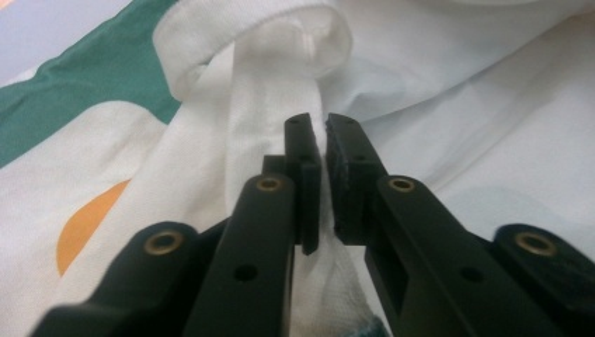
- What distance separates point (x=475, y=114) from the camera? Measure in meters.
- about 0.194 meters
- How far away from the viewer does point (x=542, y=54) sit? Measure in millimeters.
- about 214 millimeters
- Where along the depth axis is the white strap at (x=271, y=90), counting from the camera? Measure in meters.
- about 0.129 meters
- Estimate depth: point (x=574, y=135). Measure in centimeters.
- about 19.7 centimeters
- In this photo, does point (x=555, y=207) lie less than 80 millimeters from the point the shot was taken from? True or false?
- false
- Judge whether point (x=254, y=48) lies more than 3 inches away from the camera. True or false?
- true
